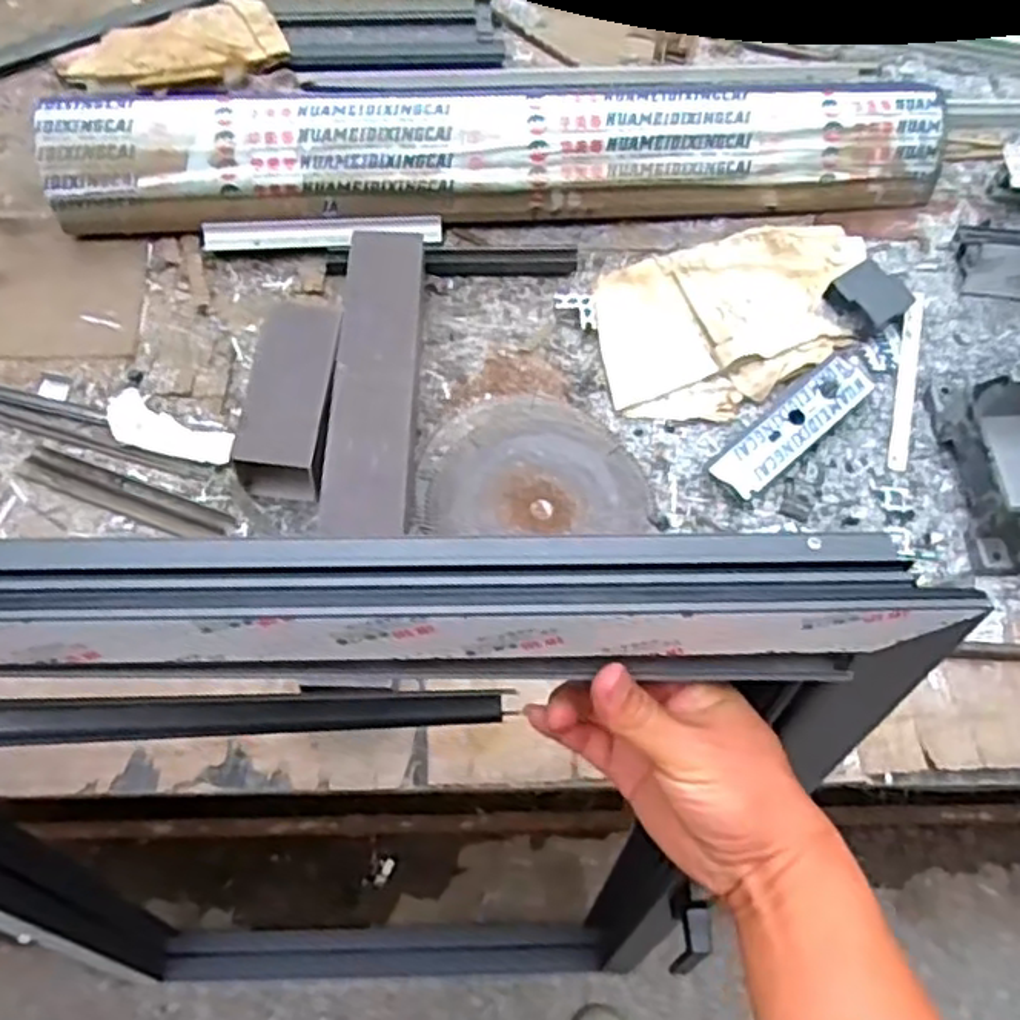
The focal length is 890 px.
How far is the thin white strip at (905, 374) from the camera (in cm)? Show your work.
Endpoints: (915, 295), (896, 472)
Physical size ≈ 20.2 cm
Size in the image = √((915 − 896)² + (472 − 295)²) = 178 px
Depth = focal length × physical size ÷ size in the image = 890 × 20.2 ÷ 178 = 101.0 cm
